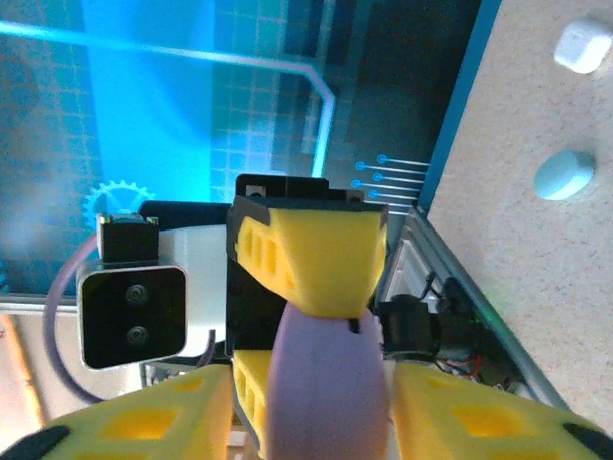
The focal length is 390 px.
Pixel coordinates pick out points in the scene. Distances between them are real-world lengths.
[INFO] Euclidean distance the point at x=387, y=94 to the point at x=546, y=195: 35.8cm
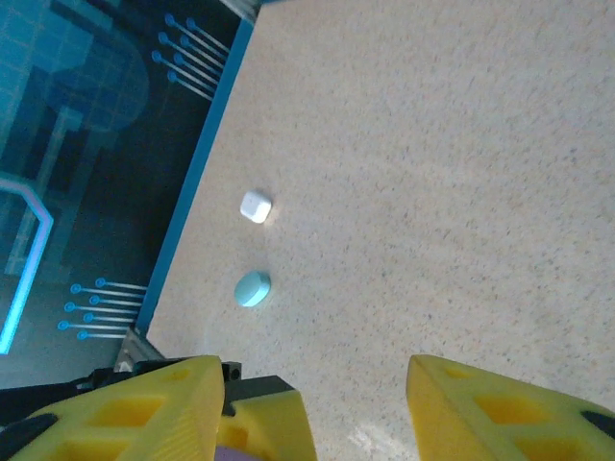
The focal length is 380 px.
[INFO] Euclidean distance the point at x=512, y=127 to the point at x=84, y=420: 42.8cm
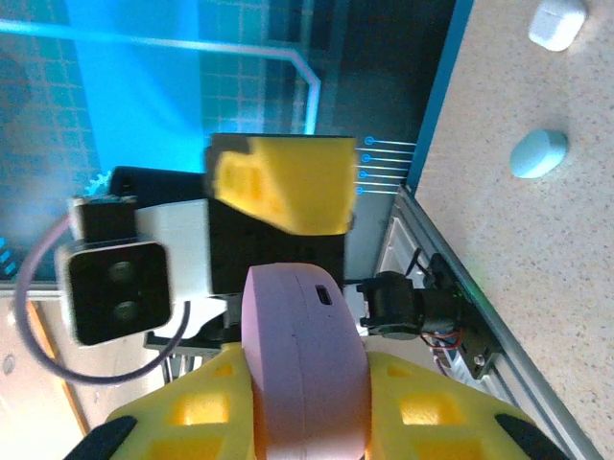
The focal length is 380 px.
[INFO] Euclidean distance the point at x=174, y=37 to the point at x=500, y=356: 66.6cm
